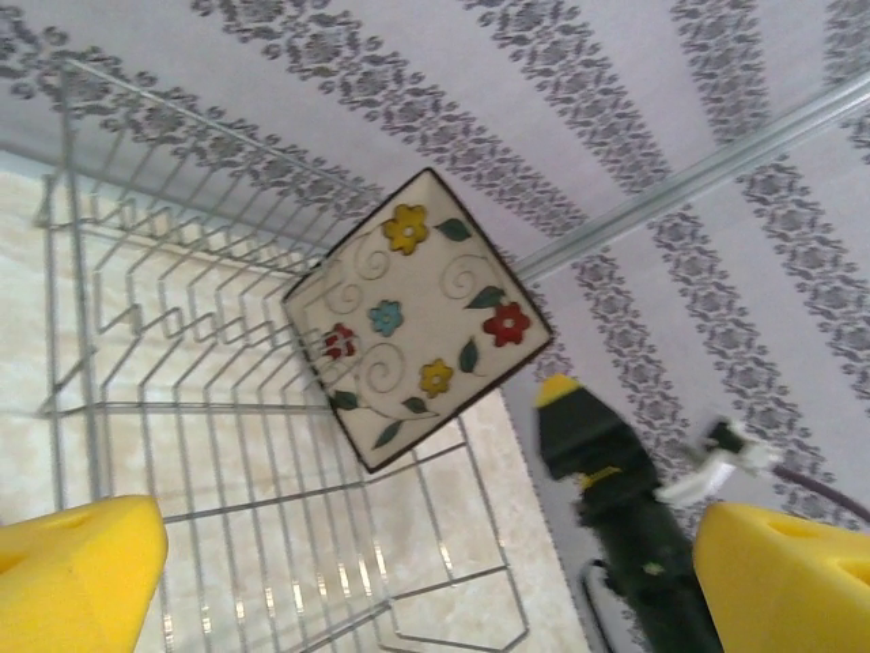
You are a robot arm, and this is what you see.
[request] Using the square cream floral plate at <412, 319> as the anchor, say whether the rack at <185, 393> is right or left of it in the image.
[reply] left
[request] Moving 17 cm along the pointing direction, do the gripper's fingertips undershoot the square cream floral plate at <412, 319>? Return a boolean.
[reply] True
